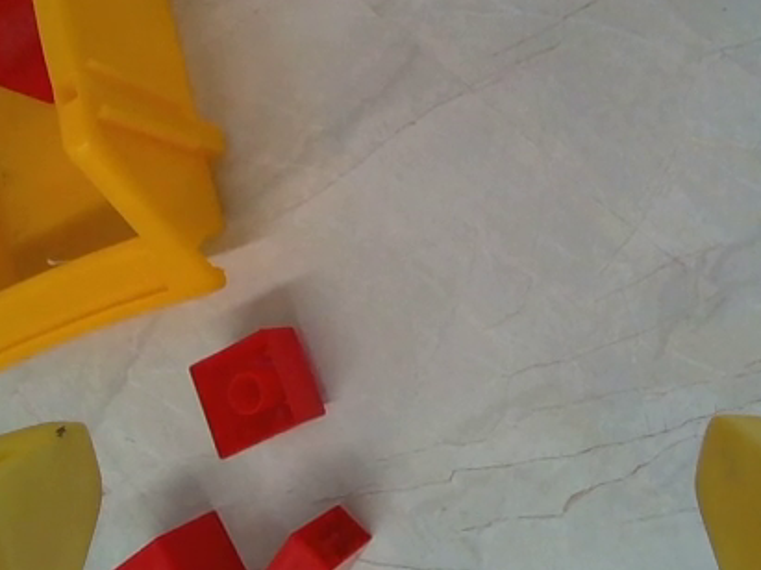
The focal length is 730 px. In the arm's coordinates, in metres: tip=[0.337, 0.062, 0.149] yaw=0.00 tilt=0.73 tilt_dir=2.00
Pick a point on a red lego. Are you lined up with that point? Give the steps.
Red lego: pixel (308, 569)
Where the gripper would land, going straight down: (552, 381)
Error right in the image ≈ -0.067 m
Error up in the image ≈ -0.051 m
Image right, in the arm's axes = (cos(yaw), sin(yaw)) = (cos(0.00), sin(0.00)) = (1.000, 0.000)
Image up, in the arm's axes = (-sin(yaw), cos(yaw)) = (0.000, 1.000)
Move = error right · image right + error up · image up = -0.067 · (1.000, 0.000) + (-0.051) · (0.000, 1.000) = (-0.067, -0.051) m
New position = tip + move = (0.337, 0.062) + (-0.067, -0.051) = (0.270, 0.011) m
Length of the move = √((-0.067)² + (-0.051)²) = 0.084 m
Lined up (within 0.02 m)? 0.084 ≥ 0.02, so no
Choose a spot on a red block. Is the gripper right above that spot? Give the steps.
Red block: pixel (258, 389)
Where the gripper would land, going straight down: (552, 381)
Error right in the image ≈ -0.089 m
Error up in the image ≈ -0.003 m
Image right, in the arm's axes = (cos(yaw), sin(yaw)) = (cos(0.00), sin(0.00)) = (1.000, 0.000)
Image up, in the arm's axes = (-sin(yaw), cos(yaw)) = (0.000, 1.000)
Move = error right · image right + error up · image up = -0.089 · (1.000, 0.000) + (-0.003) · (0.000, 1.000) = (-0.089, -0.003) m
New position = tip + move = (0.337, 0.062) + (-0.089, -0.003) = (0.248, 0.059) m
Length of the move = √((-0.089)² + (-0.003)²) = 0.089 m
Lined up (within 0.02 m)? 0.089 ≥ 0.02, so no
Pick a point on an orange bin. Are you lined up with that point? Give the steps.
Orange bin: pixel (8, 223)
Where the gripper would land, going straight down: (552, 381)
Error right in the image ≈ -0.219 m
Error up in the image ≈ 0.060 m
Image right, in the arm's axes = (cos(yaw), sin(yaw)) = (cos(0.00), sin(0.00)) = (1.000, 0.000)
Image up, in the arm's axes = (-sin(yaw), cos(yaw)) = (0.000, 1.000)
Move = error right · image right + error up · image up = -0.219 · (1.000, 0.000) + 0.060 · (0.000, 1.000) = (-0.219, 0.060) m
New position = tip + move = (0.337, 0.062) + (-0.219, 0.060) = (0.118, 0.122) m
Length of the move = √((-0.219)² + 0.060²) = 0.227 m
Lined up (within 0.02 m)? 0.227 ≥ 0.02, so no
